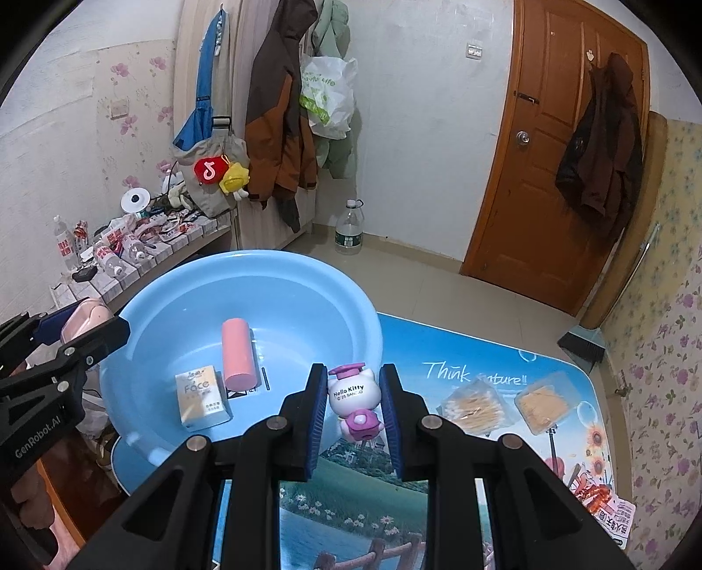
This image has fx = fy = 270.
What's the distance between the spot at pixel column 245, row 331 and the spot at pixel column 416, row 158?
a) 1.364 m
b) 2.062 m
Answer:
a
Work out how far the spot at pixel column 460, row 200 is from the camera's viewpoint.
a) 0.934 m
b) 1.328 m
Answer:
b
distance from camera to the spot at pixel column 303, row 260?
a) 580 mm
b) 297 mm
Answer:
b
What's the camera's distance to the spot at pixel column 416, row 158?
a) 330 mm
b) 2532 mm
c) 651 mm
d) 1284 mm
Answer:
d
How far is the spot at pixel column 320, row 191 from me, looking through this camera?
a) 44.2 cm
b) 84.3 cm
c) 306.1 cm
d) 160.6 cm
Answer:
d
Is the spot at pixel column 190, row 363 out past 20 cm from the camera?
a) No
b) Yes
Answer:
b
